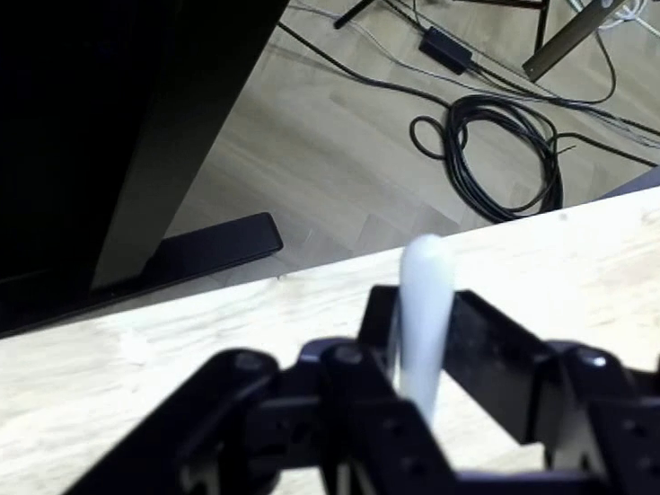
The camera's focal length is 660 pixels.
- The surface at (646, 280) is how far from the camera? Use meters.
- About 0.501 m
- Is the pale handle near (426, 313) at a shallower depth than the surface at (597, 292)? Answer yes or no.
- Yes
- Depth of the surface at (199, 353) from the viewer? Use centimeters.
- About 34.0 cm
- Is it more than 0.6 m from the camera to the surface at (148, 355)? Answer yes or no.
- No
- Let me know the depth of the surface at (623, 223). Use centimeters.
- About 51.3 cm
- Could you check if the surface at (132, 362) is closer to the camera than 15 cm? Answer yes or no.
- No
